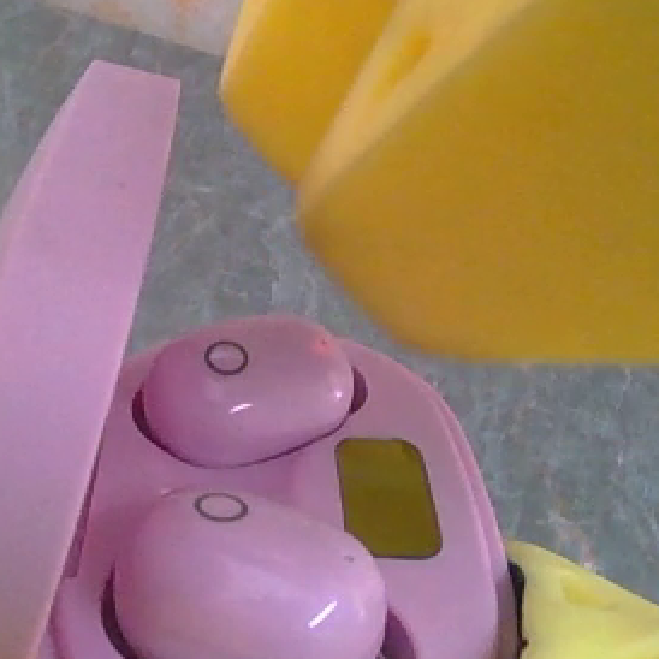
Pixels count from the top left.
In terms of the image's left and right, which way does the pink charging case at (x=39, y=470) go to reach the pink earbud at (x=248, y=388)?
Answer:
right
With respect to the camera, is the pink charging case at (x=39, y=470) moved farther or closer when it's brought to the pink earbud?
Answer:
farther
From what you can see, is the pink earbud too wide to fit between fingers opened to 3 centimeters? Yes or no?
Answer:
no
